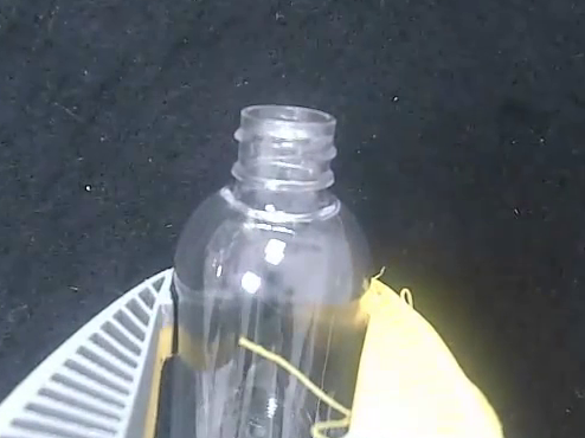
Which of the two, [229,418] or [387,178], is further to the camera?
[387,178]

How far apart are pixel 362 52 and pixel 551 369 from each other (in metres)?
0.114

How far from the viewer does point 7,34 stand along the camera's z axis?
0.151m

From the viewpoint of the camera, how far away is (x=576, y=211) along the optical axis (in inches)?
6.98

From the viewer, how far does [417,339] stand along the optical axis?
0.110m

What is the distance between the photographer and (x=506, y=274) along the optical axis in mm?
173

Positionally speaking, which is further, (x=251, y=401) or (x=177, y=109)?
(x=177, y=109)

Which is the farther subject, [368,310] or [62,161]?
[62,161]

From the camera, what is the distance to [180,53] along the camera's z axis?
0.158 metres

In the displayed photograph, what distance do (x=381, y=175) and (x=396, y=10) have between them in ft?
0.171

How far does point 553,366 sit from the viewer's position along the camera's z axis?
0.174 metres

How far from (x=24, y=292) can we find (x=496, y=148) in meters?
0.148

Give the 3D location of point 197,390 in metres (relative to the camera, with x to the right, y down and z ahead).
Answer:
(-0.020, 0.037, 0.115)

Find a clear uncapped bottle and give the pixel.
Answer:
(267, 256)

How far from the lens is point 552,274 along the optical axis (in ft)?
0.575

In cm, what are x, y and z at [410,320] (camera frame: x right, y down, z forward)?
(2.5, 2.1, 11.7)

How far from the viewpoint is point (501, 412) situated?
171 millimetres

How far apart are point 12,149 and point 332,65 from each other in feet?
0.320
